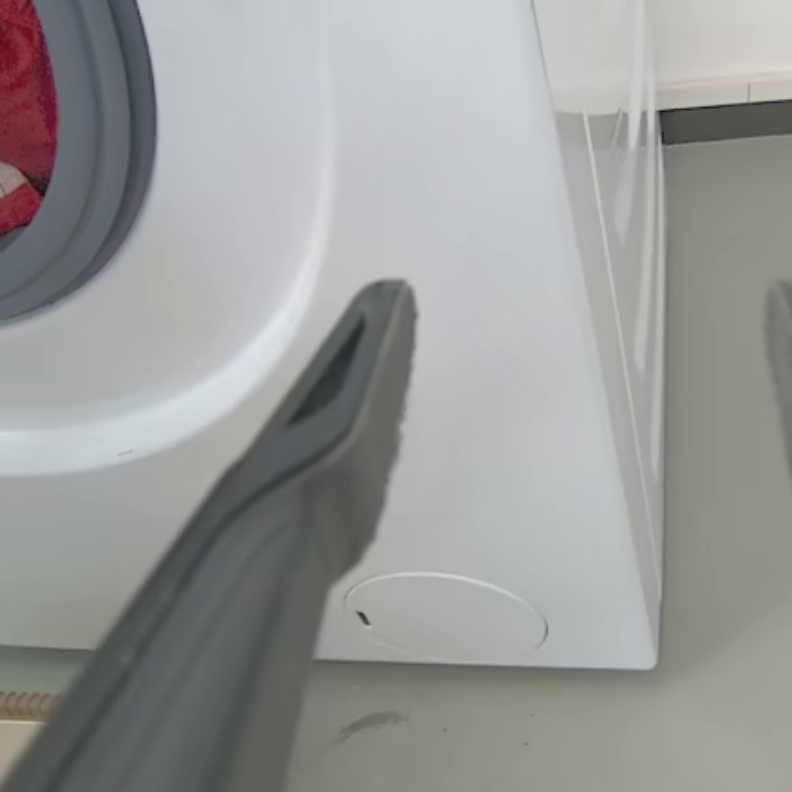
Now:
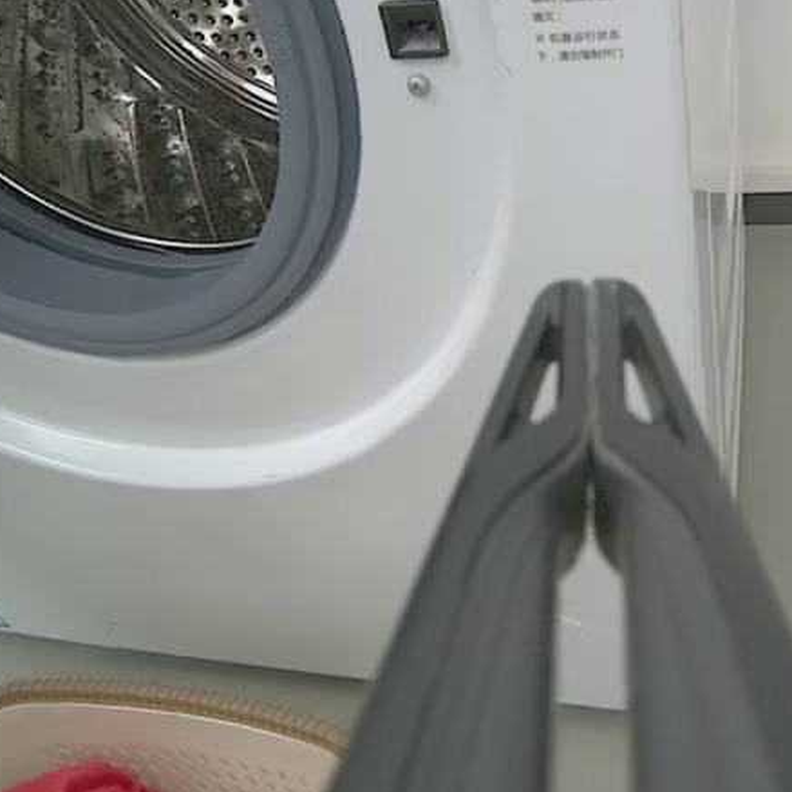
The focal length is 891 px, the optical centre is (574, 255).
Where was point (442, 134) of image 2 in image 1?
[240, 34]
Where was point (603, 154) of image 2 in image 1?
[431, 43]
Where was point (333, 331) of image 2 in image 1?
[164, 285]
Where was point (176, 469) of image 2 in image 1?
[17, 454]
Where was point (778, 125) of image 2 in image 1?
[693, 36]
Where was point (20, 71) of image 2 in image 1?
out of view
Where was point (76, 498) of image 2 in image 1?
out of view
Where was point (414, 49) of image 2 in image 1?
out of view
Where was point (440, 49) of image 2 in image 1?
out of view
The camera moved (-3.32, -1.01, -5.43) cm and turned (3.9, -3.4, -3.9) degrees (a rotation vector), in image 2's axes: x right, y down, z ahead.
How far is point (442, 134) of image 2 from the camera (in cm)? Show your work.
Same point in image 1: (240, 34)
Lens distortion: small
With the camera's turn undone = (240, 34) rotated by (-3.9, 3.4, 3.9) degrees = (317, 81)
Parallax in x = 317 - 442 = -125 px
Pixels from centre = 317 - 574 = -257 px
Depth = (focal length * move right - pixels from centre * move ahead) / parallax = (891 * (-3.32) - (-257) * (-5.43)) / (-125) = (-2958.12 - 1395.51) / (-125) = -4353.63 / (-125) = 34.8 cm
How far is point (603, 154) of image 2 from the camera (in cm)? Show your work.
Same point in image 1: (431, 43)
Lens distortion: small
With the camera's turn undone = (431, 43) rotated by (-3.9, 3.4, 3.9) degrees = (499, 100)
Parallax in x = 499 - 603 = -104 px
Pixels from centre = 499 - 574 = -75 px
Depth = (focal length * move right - pixels from centre * move ahead) / parallax = (891 * (-3.32) - (-75) * (-5.43)) / (-104) = (-2958.12 - 407.25) / (-104) = -3365.37 / (-104) = 32.4 cm
